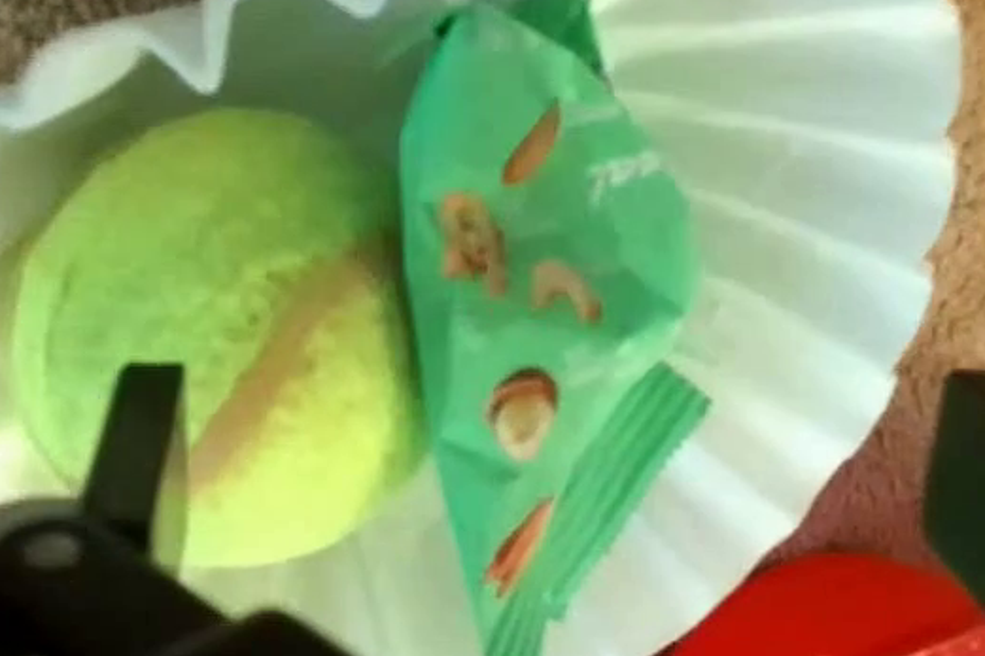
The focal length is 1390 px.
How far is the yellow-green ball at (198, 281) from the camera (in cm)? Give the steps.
Actual span ≈ 5.9 cm
Opposite edges: (177, 120), (237, 566)
Apparent span = sqrt((237 - 177)^2 + (566 - 120)^2) = 450 px
Distance = focal length * actual span / apparent span = 1390 * 5.9 / 450 = 18.2 cm
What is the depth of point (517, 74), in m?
0.176
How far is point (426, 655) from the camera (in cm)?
23.0
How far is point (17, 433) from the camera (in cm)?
19.9
